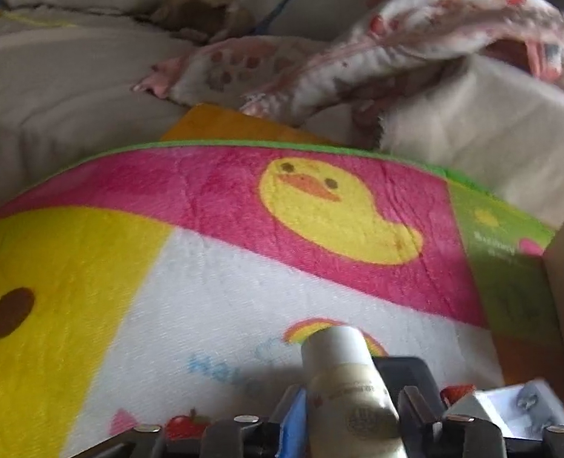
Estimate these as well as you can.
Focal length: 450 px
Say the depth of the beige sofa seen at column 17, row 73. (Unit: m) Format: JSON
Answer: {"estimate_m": 0.575}
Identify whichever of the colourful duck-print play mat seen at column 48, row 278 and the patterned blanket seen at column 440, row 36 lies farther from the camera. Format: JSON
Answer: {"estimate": "patterned blanket"}
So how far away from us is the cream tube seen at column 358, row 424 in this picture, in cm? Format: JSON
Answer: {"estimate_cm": 12.2}
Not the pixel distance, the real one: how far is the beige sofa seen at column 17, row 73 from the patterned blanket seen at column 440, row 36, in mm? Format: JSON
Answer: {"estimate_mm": 583}
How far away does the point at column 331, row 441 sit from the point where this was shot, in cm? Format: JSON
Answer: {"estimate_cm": 12.1}
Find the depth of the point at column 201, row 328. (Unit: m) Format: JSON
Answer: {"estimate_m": 0.186}
